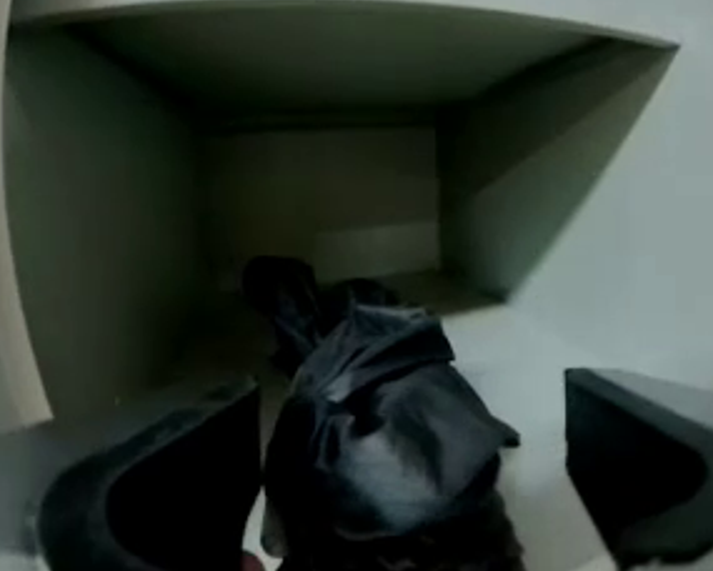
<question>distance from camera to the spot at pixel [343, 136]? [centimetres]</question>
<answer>I'd estimate 40.9 cm.</answer>
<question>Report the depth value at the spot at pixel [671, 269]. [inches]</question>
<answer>About 6.4 in from the camera.</answer>
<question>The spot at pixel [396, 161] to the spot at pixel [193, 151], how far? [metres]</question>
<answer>0.228 m</answer>
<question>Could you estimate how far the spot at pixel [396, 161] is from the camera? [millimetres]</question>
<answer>I'd estimate 428 mm.</answer>
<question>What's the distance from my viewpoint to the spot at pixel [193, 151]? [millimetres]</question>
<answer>I'd estimate 358 mm.</answer>
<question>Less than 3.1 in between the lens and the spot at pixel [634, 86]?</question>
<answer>no</answer>
